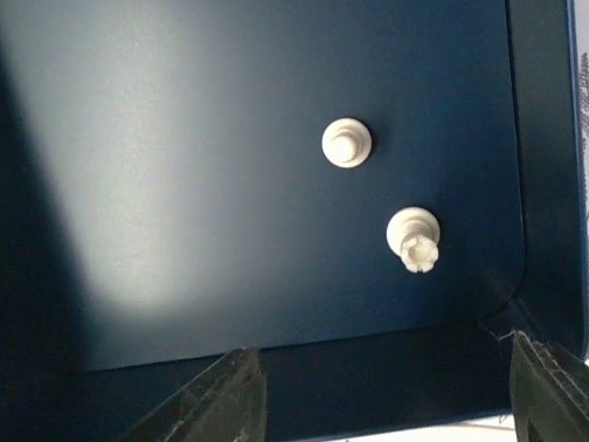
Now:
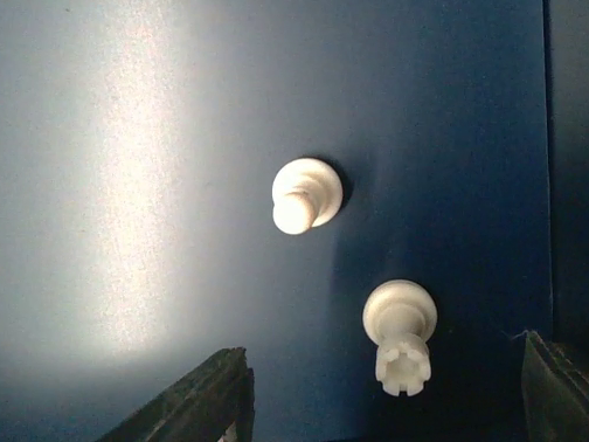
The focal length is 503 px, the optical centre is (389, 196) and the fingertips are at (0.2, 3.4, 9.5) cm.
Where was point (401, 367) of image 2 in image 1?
[417, 259]
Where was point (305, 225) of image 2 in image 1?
[351, 157]
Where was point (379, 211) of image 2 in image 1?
[396, 157]
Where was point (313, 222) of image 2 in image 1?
[355, 157]
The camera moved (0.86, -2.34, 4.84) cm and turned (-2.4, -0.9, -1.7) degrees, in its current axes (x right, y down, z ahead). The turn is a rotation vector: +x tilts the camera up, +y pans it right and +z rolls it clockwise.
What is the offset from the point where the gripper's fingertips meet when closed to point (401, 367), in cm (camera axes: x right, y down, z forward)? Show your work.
In image 1: (417, 259)
Lens distortion: small
With the camera's turn undone = (417, 259) rotated by (2.4, 0.9, 1.7) degrees = (423, 239)
Disparity in y = 239 − 367 = -128 px
Pixels from centre = 239 − 196 = 43 px
Depth = (focal length × move down − pixels from centre × move ahead) / disparity = (503 × (-2.34) − 43 × 4.84) / (-128) = (-1177.02 − 208.12) / (-128) = -1385.14 / (-128) = 10.8 cm
Right of the camera = (x − centre x) × depth / focal length = (401 − 389) × 10.8 / 503 = 0.3 cm
Down from the camera = (y − centre y) × depth / focal length = (367 − 196) × 10.8 / 503 = 3.7 cm
Offset = (right, down, depth) − fingertips = (0.3, 3.7, 10.8) − (0.2, 3.4, 9.5) = (0.1, 0.3, 1.3) cm
If I closed now, would that point be between the fingertips? maybe
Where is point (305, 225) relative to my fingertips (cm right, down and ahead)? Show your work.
In image 1: (351, 157)
Lens distortion: small
With the camera's turn undone = (351, 157) rotated by (2.4, 0.9, 1.7) degrees = (360, 135)
Disparity in y = 135 − 225 = -90 px
Pixels from centre = 135 − 196 = -61 px
Depth = (focal length × move down − pixels from centre × move ahead) / disparity = (503 × (-2.34) − (-61) × 4.84) / (-90) = (-1177.02 − (-295.24)) / (-90) = -881.78 / (-90) = 9.8 cm
Right of the camera = (x − centre x) × depth / focal length = (305 − 389) × 9.8 / 503 = -1.6 cm
Down from the camera = (y − centre y) × depth / focal length = (225 − 196) × 9.8 / 503 = 0.6 cm
Offset = (right, down, depth) − fingertips = (-1.6, 0.6, 9.8) − (0.2, 3.4, 9.5) = (-1.8, -2.8, 0.3) cm
If I closed now, would that point be between the fingertips? no
